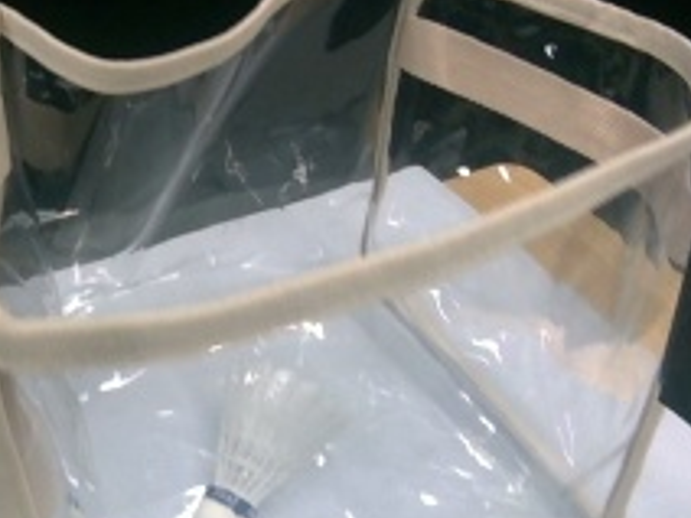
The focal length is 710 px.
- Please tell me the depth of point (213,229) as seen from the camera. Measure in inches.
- 19.2 inches
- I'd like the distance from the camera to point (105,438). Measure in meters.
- 0.350 meters
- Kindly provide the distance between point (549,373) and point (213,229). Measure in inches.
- 9.2 inches
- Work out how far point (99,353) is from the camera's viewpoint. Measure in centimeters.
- 12.2 centimeters
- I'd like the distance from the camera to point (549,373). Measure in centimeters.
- 40.5 centimeters
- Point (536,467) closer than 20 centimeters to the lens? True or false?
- False
